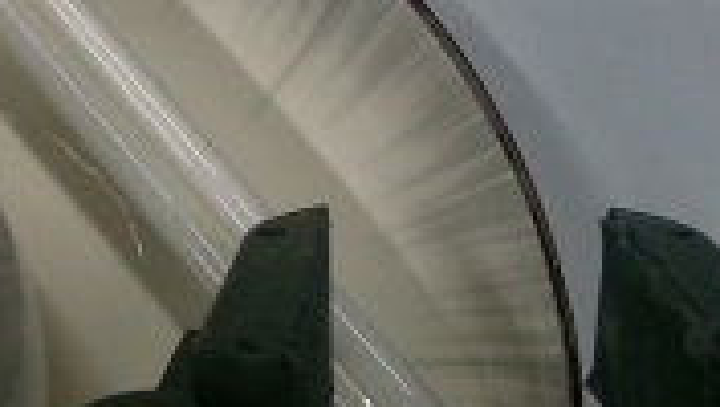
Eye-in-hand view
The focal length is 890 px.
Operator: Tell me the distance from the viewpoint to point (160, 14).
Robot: ~13.8 cm
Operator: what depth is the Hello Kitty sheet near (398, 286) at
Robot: no Hello Kitty sheet visible
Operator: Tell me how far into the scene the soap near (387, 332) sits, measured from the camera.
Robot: can't see any soap
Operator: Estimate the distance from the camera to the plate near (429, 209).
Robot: ~13.0 cm
